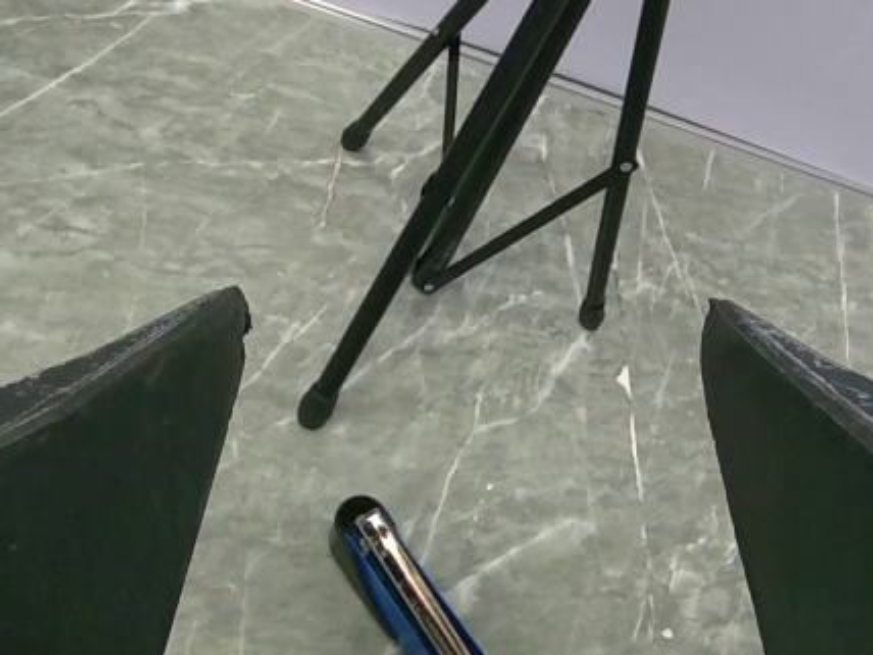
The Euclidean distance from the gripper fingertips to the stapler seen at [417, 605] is 28.6 cm.
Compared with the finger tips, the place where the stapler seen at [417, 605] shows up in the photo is lower.
